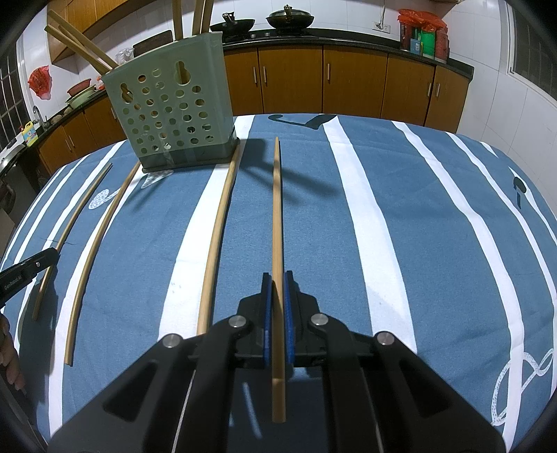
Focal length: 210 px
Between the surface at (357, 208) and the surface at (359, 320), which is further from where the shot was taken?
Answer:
Checking the surface at (359, 320) against the surface at (357, 208), the farther from the camera turns out to be the surface at (357, 208).
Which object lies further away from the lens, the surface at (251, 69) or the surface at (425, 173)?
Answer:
In terms of distance to the camera, between the surface at (251, 69) and the surface at (425, 173) the larger belongs to the surface at (251, 69).
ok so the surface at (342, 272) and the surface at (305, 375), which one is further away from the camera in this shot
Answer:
Of the surface at (342, 272) and the surface at (305, 375), the more remote from the camera is the surface at (342, 272).
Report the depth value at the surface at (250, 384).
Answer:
The surface at (250, 384) appears at a camera distance of 9.1 cm.
